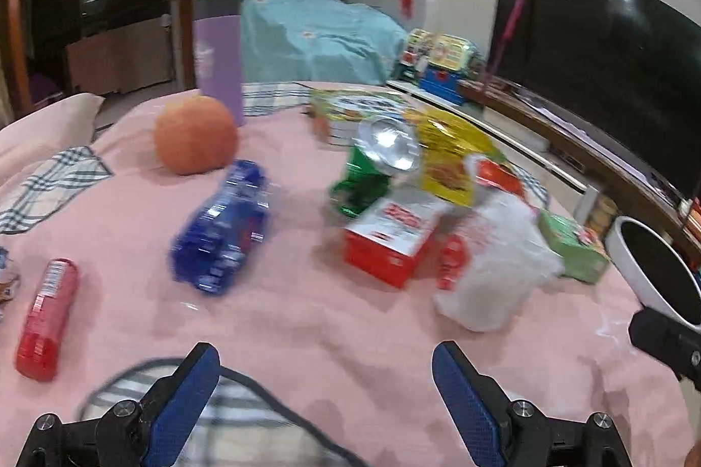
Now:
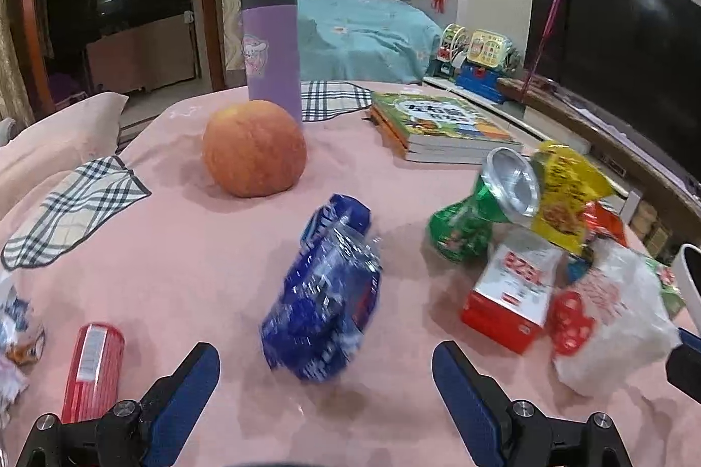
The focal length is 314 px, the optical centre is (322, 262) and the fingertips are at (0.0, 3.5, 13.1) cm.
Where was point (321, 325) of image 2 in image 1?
[210, 246]
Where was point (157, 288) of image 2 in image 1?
[109, 241]
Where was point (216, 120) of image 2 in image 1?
[164, 113]
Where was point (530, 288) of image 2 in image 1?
[406, 230]
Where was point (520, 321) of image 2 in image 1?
[389, 253]
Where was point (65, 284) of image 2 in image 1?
[38, 243]
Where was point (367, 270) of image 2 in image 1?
[252, 208]
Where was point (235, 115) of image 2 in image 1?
[180, 109]
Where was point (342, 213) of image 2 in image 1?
[241, 172]
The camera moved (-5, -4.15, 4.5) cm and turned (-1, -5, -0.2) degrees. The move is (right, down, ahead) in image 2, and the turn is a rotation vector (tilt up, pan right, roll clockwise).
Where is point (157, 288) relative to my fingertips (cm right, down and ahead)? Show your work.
Same point in image 1: (109, 241)
Lens distortion: too large to triangulate
Depth by eye ≈ 19.2 cm
Right of the camera ≈ -11.2 cm
Down from the camera ≈ 1.8 cm
Offset = (right, down, depth) - fingertips = (-11.2, 1.8, 19.2) - (0.0, 3.5, 13.1) = (-11.2, -1.7, 6.1) cm
Between the fingers? no
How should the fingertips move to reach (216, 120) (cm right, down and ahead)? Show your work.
Same point in image 1: (164, 113)
Lens distortion: too large to triangulate
Depth by eye ≈ 24.2 cm
Right of the camera ≈ -9.3 cm
Down from the camera ≈ -12.4 cm
Offset = (right, down, depth) - fingertips = (-9.3, -12.4, 24.2) - (0.0, 3.5, 13.1) = (-9.3, -15.9, 11.1) cm
Between the fingers? no
